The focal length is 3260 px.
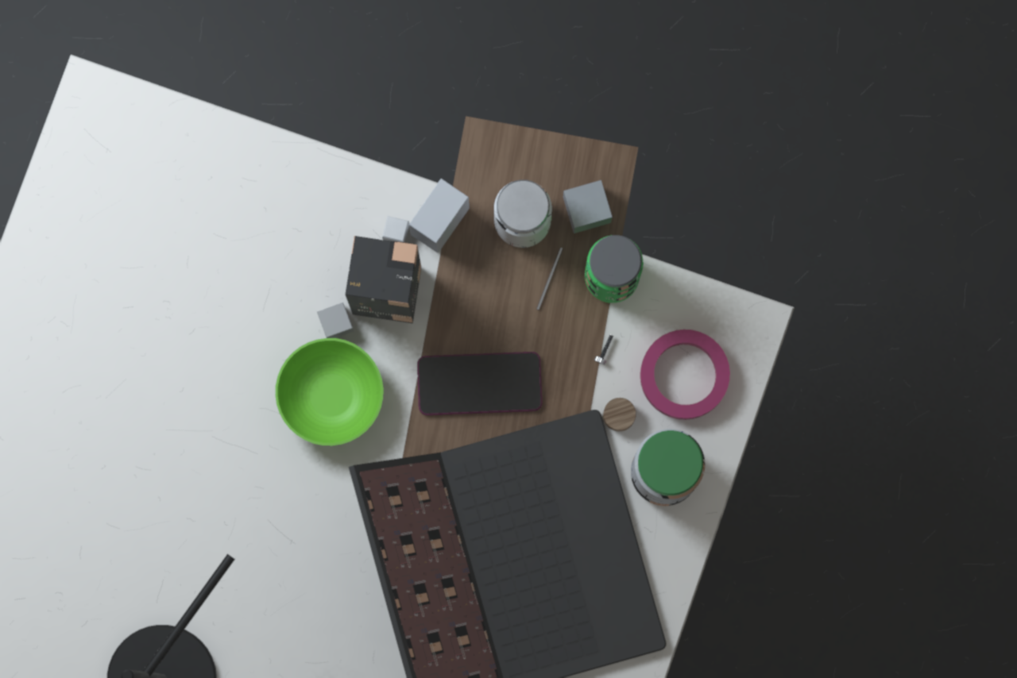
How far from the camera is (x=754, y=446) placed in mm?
4712

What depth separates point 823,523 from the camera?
4699 millimetres

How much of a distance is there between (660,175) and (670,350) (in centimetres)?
81.1

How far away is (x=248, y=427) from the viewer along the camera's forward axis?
397.6 cm

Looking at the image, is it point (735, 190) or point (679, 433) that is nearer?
point (679, 433)

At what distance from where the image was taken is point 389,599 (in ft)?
12.420

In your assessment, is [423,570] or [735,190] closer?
[423,570]

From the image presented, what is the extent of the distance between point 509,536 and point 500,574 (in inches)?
1.86

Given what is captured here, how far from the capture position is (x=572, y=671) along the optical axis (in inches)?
154.71

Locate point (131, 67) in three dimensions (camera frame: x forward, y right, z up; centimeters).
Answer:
(477.5, -55.1, 39.8)

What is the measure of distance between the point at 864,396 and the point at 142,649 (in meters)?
1.273

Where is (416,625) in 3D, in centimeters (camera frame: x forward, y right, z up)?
(381.2, -10.7, -33.5)

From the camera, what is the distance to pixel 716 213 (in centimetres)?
475.1

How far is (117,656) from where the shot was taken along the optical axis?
3.930 m

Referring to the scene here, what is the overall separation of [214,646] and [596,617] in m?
0.463

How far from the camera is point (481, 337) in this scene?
3988 mm
